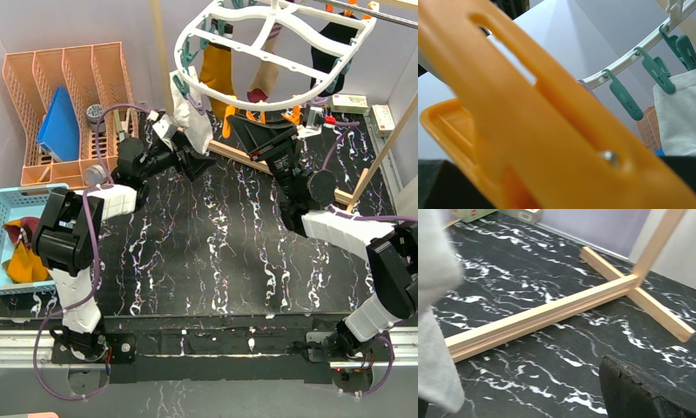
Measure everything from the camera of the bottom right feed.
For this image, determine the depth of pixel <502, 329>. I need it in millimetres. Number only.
367
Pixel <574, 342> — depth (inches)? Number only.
17
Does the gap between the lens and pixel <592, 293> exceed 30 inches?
no
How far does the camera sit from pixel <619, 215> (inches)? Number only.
27
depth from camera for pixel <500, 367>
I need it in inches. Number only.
14
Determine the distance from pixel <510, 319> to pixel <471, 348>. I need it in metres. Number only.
0.06
